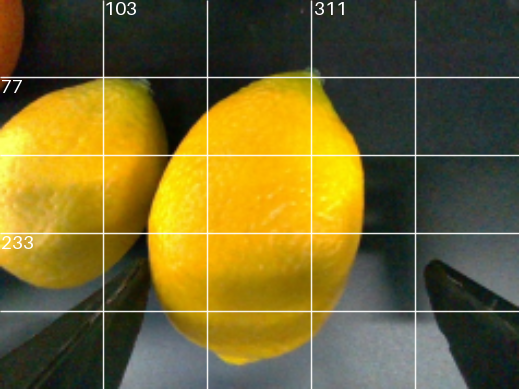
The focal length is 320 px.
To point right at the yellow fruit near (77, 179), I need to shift 6.0 cm to the left and 2.8 cm up.
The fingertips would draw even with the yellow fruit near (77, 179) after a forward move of 0.7 cm.
